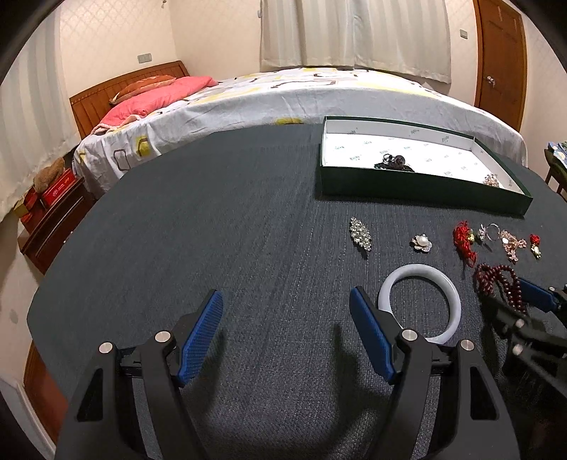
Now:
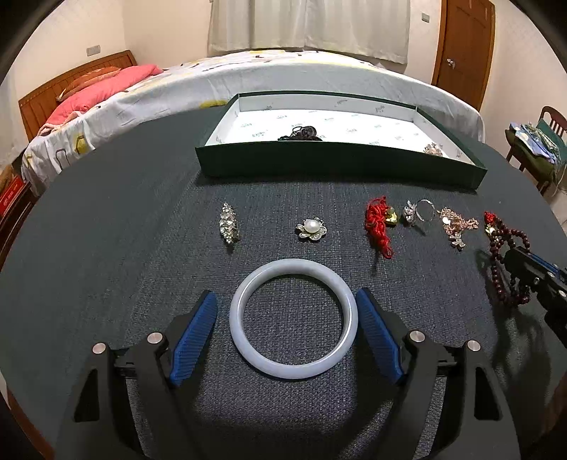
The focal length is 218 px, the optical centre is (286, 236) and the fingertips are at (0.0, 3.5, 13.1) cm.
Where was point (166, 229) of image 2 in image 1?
[300, 236]
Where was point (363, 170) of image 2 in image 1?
[447, 198]
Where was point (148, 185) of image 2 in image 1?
[260, 194]
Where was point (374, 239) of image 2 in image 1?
[461, 252]
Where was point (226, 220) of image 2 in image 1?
[360, 232]
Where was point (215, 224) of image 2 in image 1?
[345, 234]
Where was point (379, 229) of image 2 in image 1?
[466, 245]
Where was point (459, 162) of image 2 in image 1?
[513, 193]
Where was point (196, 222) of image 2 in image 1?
[327, 232]
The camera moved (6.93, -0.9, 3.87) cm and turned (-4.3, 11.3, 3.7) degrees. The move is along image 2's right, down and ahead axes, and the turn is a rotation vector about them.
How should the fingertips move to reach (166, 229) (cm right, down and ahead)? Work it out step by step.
Match in image 1: (300, 236)
Lens distortion: too large to triangulate
Depth ≈ 15.9 cm
Right of the camera ≈ -9.8 cm
Down from the camera ≈ -0.6 cm
From the fingertips = (right, down, depth) - fingertips = (-9.8, -0.6, 15.9) - (0.0, 3.5, 13.1) = (-9.8, -4.1, 2.8) cm
Between the fingers? no
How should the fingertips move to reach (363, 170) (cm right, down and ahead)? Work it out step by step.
Match in image 1: (447, 198)
Lens distortion: too large to triangulate
Depth ≈ 19.0 cm
Right of the camera ≈ 7.2 cm
Down from the camera ≈ -6.2 cm
From the fingertips = (right, down, depth) - fingertips = (7.2, -6.2, 19.0) - (0.0, 3.5, 13.1) = (7.2, -9.7, 5.9) cm
Between the fingers? no
